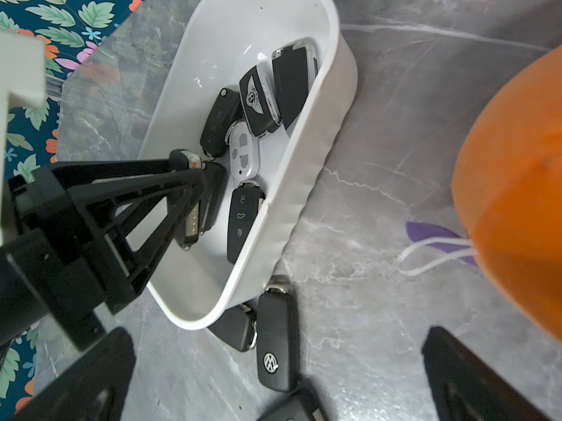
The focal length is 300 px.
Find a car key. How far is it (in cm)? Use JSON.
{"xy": [275, 307], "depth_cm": 23.1}
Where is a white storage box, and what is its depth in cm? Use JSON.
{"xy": [254, 13], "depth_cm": 26.5}
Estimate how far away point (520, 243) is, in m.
0.095
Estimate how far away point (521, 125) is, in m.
0.098
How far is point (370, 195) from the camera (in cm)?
21.3
